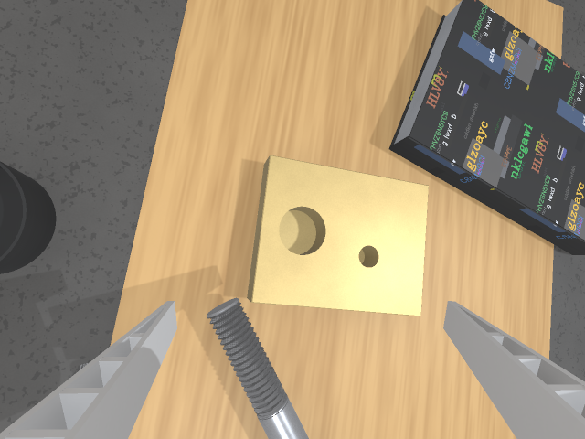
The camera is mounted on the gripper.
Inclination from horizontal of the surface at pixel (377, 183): 0 degrees
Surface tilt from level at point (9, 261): 88 degrees
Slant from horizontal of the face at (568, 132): 0 degrees
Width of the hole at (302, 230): 29 mm
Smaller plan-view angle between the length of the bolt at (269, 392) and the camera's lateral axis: 63 degrees
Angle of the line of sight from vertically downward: 16 degrees
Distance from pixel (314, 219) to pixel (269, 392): 102 mm
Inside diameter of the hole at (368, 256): 14 mm
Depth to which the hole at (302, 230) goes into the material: 18 mm
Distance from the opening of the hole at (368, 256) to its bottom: 19 mm
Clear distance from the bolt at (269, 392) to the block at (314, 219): 5 mm
